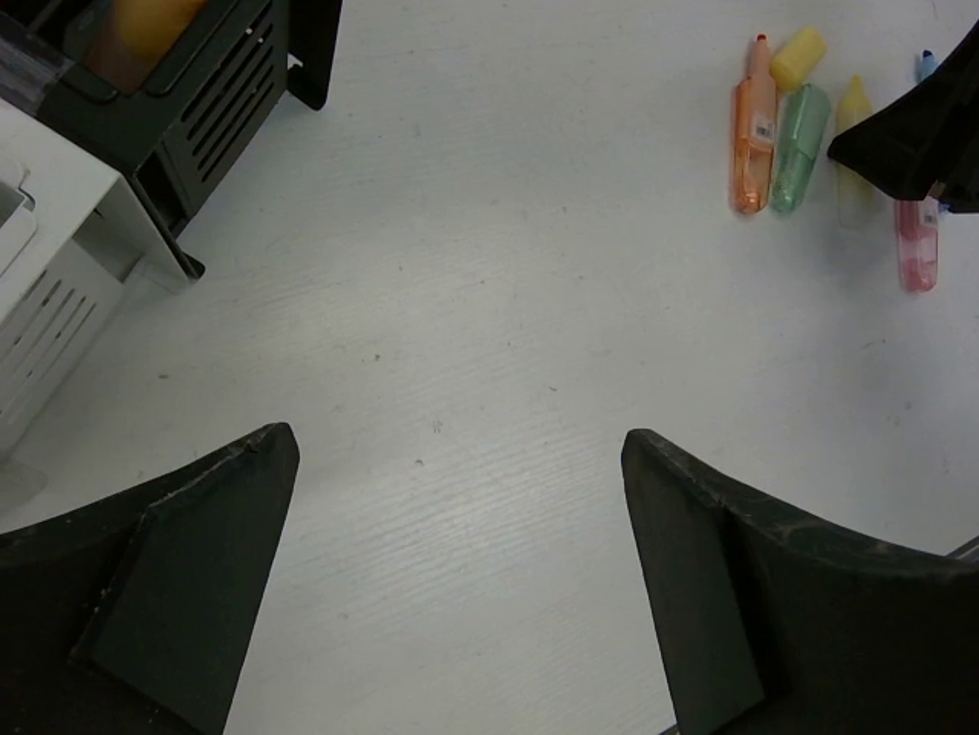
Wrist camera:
The orange highlighter located at (756, 106) has a width of 24 millimetres.
A gripper closing on the green highlighter located at (806, 115) needs an opening of about 25 millimetres.
Along its longest axis, the green highlighter located at (806, 115) measures 85 millimetres.
As the crow flies, the orange highlighter located at (756, 106) to the green highlighter located at (806, 115) is 41 millimetres.
The depth of the yellow cap located at (800, 54) is 372 millimetres.
